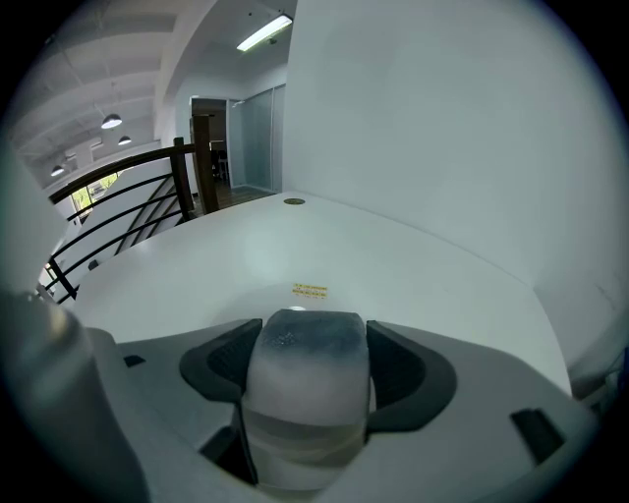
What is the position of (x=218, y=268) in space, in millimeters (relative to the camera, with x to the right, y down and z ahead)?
(-143, 27, 203)

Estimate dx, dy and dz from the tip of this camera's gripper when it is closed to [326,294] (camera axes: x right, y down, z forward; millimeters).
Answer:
(24, 2, 75)

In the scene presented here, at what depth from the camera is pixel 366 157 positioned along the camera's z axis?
35.2 cm

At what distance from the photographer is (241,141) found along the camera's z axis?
3658mm

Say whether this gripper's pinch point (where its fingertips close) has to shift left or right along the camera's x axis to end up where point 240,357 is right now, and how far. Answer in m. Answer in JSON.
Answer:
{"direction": "left", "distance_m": 0.031}

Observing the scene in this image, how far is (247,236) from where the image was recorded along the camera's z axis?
0.921 ft

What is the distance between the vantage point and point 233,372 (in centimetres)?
5.6

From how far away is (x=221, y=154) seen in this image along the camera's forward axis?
3.608 m

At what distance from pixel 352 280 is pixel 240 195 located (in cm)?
415.1

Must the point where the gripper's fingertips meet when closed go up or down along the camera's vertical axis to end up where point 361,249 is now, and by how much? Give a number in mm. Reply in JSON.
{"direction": "up", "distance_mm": 56}

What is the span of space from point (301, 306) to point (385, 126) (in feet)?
1.431

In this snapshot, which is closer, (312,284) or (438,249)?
(312,284)

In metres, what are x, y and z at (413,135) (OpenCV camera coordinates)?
(0.236, -0.273, 0.258)

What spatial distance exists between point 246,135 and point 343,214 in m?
4.916

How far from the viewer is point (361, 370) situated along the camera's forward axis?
0.061 m

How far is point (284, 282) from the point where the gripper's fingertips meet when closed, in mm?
93

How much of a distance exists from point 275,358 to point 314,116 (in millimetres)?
564

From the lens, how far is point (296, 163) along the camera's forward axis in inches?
19.33

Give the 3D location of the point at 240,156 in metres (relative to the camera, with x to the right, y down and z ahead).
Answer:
(-2.252, -2.915, 3.897)

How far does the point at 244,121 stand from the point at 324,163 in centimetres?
488.2

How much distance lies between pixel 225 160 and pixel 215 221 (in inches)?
195.94

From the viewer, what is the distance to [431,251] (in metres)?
0.282

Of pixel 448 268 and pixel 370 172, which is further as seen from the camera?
pixel 370 172

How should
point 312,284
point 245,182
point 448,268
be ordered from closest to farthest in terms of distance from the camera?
1. point 312,284
2. point 448,268
3. point 245,182

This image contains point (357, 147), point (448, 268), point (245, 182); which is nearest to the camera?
point (448, 268)

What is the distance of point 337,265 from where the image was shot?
0.753 feet

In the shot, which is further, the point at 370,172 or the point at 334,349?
the point at 370,172
